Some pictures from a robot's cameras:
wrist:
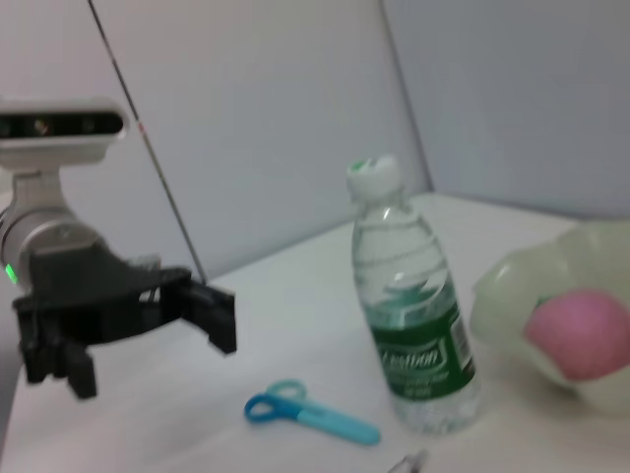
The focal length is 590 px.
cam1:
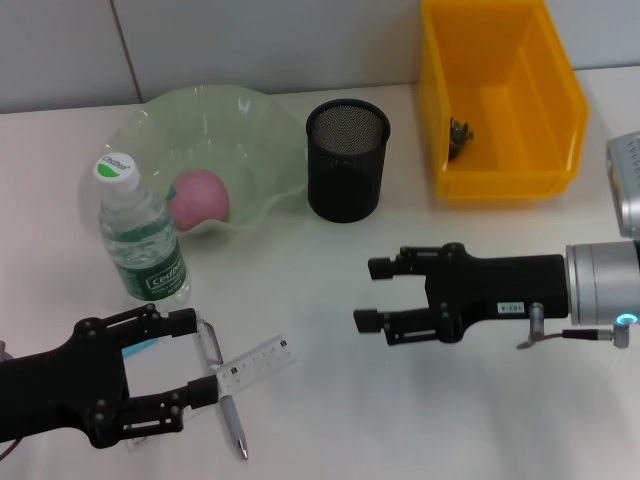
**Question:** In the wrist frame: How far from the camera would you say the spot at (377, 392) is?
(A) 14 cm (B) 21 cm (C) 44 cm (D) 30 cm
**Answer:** (C) 44 cm

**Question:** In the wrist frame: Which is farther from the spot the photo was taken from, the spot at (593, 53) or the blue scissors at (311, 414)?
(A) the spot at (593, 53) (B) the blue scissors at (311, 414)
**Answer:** (A) the spot at (593, 53)

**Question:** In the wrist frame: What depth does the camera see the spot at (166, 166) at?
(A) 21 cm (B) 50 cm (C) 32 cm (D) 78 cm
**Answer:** (D) 78 cm

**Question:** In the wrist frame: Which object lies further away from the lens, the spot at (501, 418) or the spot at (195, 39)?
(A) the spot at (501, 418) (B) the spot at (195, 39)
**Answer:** (B) the spot at (195, 39)

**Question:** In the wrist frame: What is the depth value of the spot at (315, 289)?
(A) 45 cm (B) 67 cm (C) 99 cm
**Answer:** (B) 67 cm

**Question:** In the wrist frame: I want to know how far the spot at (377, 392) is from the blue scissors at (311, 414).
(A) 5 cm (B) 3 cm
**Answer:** (A) 5 cm

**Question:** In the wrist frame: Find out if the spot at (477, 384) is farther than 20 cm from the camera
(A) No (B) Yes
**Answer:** (B) Yes

